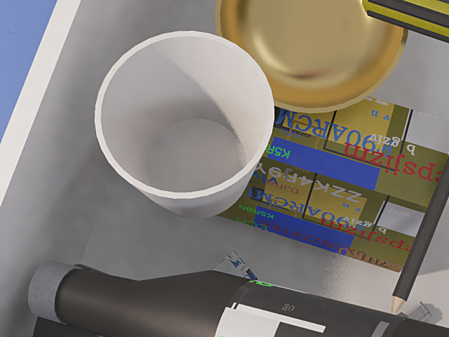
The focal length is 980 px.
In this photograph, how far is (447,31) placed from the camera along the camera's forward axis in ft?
1.804

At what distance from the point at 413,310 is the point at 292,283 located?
0.271ft

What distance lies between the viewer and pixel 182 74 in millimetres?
536

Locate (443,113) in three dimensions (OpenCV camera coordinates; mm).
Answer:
(155, -39, 695)

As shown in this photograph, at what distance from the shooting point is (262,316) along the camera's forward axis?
429mm

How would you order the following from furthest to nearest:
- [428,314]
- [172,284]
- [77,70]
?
1. [428,314]
2. [77,70]
3. [172,284]

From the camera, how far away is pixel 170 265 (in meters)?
0.670

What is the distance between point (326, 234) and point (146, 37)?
0.587 feet

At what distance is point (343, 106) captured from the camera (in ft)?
1.893

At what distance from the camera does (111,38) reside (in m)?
0.568

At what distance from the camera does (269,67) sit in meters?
0.600

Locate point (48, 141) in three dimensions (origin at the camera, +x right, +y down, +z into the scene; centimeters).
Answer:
(-9.1, -1.4, 50.5)

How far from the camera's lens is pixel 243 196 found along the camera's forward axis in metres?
0.628

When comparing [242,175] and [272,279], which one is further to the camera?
[272,279]

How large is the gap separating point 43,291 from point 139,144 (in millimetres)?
107

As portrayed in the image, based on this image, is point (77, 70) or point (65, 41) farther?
point (77, 70)

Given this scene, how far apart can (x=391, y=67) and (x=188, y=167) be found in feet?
0.438

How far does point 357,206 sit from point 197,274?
0.536 feet

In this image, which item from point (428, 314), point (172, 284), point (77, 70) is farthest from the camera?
point (428, 314)

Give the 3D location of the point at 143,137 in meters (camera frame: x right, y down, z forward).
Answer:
(-0.046, -0.018, 0.559)

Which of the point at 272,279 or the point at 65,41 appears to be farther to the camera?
the point at 272,279

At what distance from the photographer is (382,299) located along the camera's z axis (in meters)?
0.662

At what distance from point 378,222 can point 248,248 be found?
10.8cm
